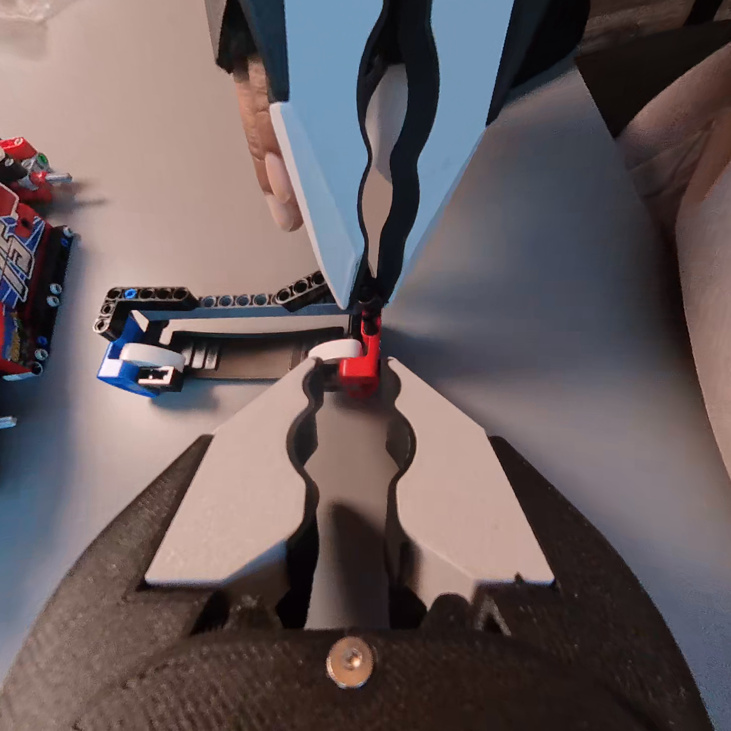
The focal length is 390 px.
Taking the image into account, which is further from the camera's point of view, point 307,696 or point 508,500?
point 508,500

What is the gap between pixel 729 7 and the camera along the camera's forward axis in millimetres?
1271

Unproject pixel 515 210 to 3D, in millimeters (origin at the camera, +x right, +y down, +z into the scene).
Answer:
(72, -74, 199)

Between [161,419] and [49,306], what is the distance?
98 mm

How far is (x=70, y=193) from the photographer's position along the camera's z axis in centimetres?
24.6

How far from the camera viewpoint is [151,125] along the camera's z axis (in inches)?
10.39

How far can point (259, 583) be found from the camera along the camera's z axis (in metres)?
0.06

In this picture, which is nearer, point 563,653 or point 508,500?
point 563,653

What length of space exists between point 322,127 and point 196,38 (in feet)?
0.92

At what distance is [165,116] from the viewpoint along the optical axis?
0.27 m

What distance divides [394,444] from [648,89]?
321mm

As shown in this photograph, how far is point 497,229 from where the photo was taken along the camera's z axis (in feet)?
0.64

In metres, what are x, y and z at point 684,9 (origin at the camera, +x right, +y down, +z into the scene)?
(0.966, -1.071, 1.313)

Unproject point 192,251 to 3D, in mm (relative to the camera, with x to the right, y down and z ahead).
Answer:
(-95, -60, 214)

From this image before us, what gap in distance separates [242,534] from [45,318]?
0.20 meters

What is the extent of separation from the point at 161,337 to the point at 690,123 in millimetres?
267

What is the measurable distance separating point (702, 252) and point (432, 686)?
16.2 centimetres

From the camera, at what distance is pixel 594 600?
59 mm

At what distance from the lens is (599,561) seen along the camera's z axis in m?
0.07

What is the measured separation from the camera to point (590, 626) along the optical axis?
0.06 meters
